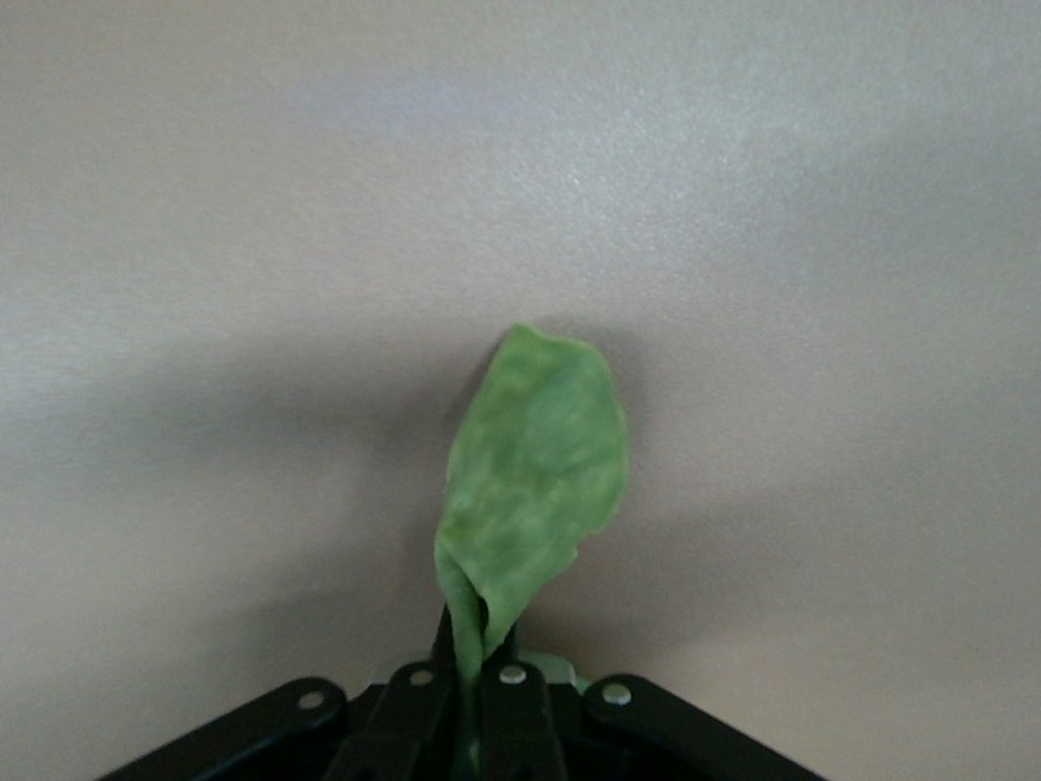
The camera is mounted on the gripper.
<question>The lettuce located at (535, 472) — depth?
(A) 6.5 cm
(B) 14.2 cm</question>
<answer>(B) 14.2 cm</answer>
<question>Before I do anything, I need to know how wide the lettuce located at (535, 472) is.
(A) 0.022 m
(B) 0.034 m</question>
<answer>(B) 0.034 m</answer>
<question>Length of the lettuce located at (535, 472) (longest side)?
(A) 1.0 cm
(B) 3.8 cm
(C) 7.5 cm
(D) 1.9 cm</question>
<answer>(C) 7.5 cm</answer>
